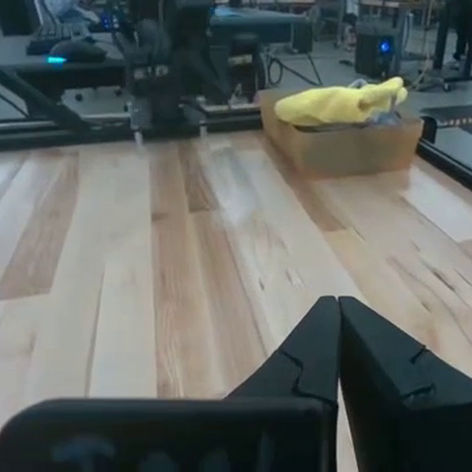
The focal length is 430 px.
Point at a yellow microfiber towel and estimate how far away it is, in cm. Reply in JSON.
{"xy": [329, 105], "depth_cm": 54.5}
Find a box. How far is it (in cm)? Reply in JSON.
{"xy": [350, 151], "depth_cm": 56.6}
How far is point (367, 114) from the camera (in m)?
0.55
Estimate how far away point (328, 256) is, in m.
0.42
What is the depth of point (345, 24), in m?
4.58
